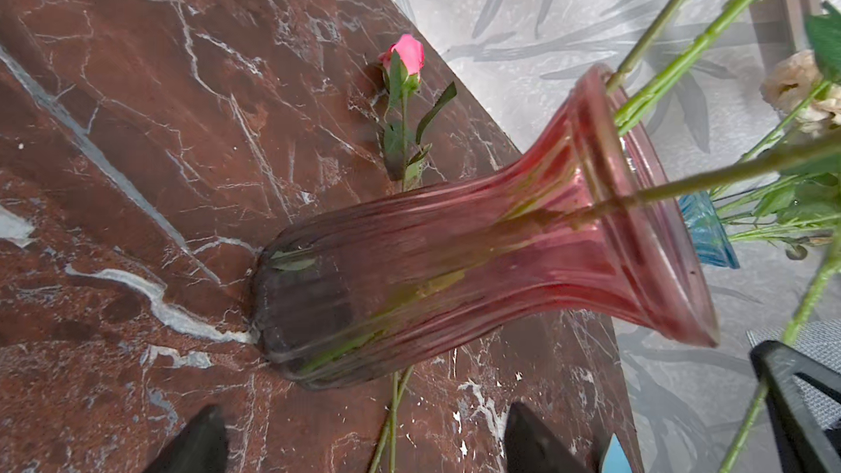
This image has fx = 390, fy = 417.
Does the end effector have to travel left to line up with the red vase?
no
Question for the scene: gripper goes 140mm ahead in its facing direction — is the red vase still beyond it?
no
